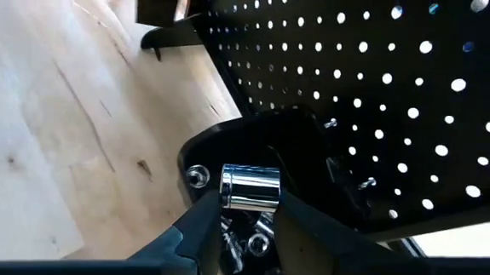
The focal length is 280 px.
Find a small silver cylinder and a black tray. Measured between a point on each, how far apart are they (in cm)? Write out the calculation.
Small silver cylinder: at (249, 187), depth ≈ 10.0 cm
Black tray: at (238, 153), depth ≈ 20.5 cm
Offset in the image plane ≈ 1.3 cm
Depth offset = 20.5 − 10.0 = 10.5 cm
Total distance = √(offset in the image plane² + depth offset²) = √(1.3² + 10.5²) = 10.6 cm
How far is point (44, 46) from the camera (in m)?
0.274
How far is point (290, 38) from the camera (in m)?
0.224
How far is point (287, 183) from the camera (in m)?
0.239
